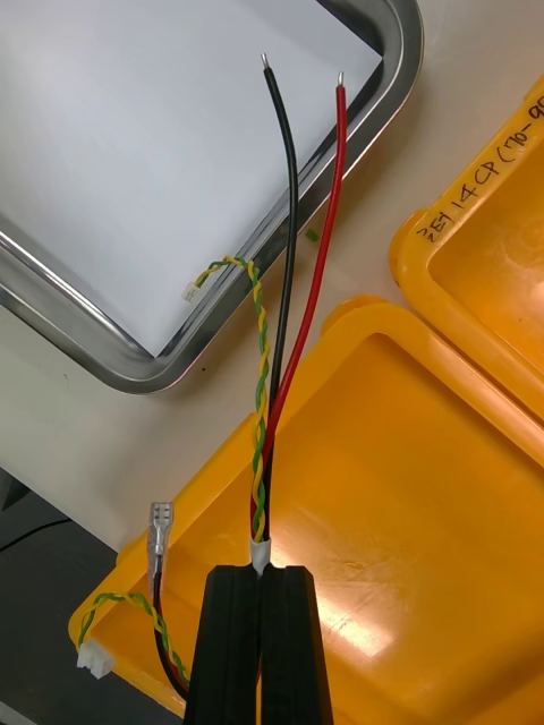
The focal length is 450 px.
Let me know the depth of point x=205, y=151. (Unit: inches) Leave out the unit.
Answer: 10.0
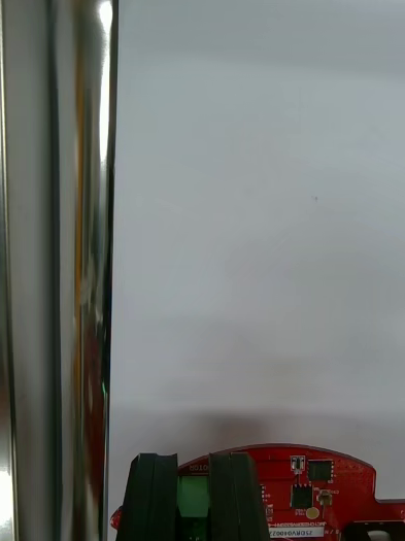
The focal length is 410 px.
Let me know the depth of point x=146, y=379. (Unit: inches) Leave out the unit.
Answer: 5.1
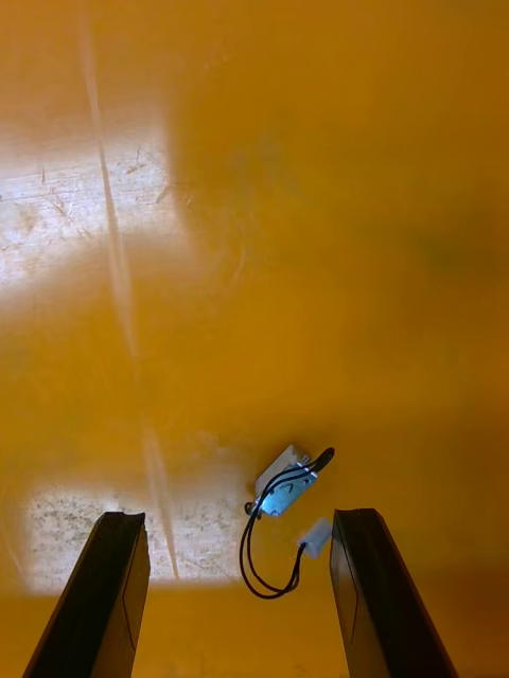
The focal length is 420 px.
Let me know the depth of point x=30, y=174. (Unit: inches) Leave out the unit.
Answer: 4.8
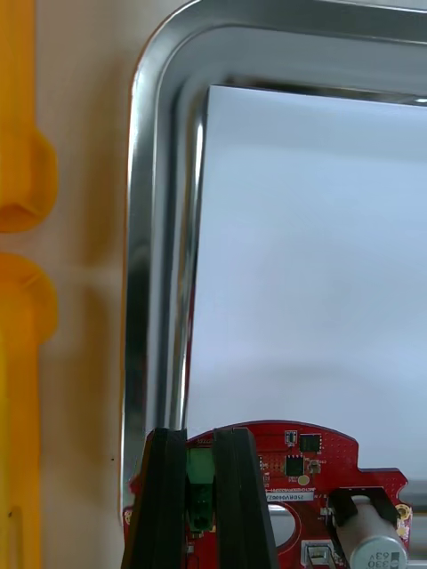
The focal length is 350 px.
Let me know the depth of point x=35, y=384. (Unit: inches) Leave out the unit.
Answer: 7.1
